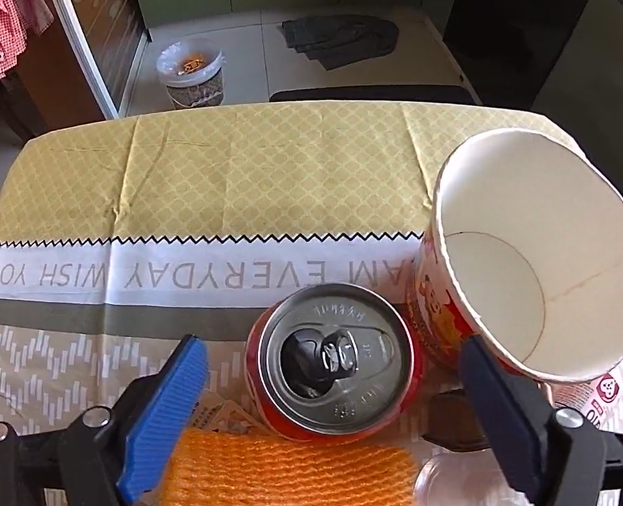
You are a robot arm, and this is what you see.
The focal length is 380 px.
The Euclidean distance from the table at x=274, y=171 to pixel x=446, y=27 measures 57.8 inches.
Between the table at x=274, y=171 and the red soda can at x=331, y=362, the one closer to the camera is the red soda can.
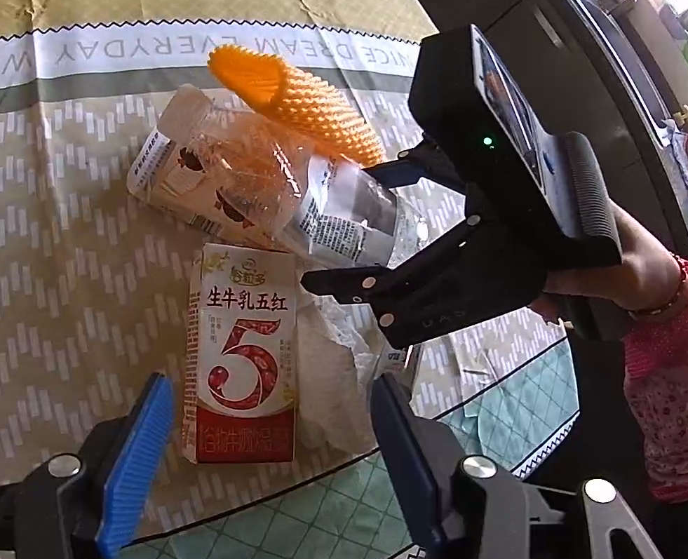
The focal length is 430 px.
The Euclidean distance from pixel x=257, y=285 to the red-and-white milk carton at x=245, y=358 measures 1.5 inches.
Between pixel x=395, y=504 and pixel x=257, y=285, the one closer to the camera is pixel x=257, y=285.
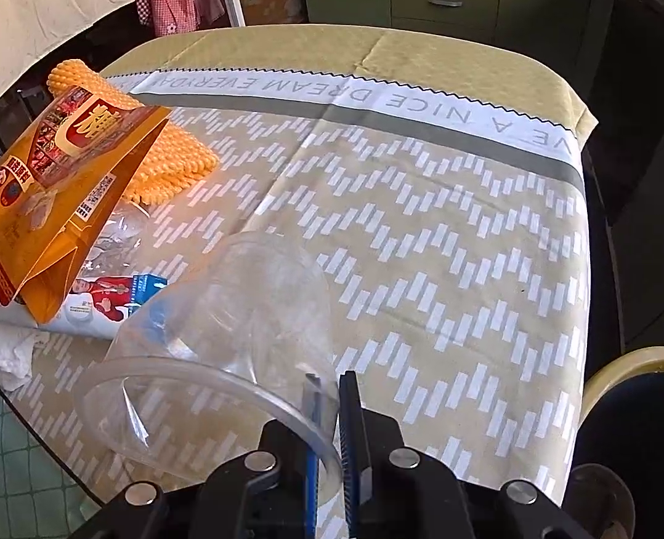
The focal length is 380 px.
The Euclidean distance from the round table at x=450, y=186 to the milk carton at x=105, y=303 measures 7.7 inches.
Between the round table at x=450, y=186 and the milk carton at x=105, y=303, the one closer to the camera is the milk carton.
